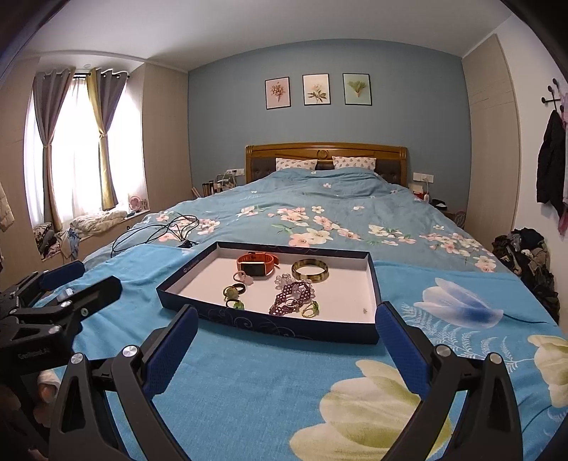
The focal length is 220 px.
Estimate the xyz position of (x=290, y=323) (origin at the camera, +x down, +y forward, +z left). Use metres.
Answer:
(0.083, 0.223, -0.006)

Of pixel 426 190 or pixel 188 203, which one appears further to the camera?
pixel 426 190

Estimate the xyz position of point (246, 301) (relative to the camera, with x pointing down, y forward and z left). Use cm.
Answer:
(7.9, 29.5, 5.4)

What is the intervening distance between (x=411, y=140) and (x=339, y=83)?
3.256 feet

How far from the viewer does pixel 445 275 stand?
0.316 meters

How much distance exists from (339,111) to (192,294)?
2358 mm

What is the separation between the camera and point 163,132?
7.001ft

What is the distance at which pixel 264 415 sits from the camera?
0.143 m

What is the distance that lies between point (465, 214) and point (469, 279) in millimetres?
2417

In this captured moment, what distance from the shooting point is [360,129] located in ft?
6.481

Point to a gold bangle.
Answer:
[310, 270]

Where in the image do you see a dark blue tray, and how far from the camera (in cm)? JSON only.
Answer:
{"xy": [284, 328], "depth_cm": 22.8}

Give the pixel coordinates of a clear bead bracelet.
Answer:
(284, 279)

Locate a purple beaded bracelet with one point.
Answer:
(293, 297)

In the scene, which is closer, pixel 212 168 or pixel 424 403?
pixel 424 403

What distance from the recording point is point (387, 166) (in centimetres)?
193.2

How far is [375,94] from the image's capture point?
69.41 inches

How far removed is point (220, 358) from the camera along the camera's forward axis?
0.664ft

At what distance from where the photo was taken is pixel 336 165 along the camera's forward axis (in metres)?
2.013

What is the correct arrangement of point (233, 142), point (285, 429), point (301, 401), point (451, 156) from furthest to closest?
point (233, 142)
point (451, 156)
point (301, 401)
point (285, 429)

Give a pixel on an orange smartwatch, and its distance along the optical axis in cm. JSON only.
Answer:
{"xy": [257, 266], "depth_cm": 35.0}

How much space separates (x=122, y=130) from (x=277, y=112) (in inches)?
74.93
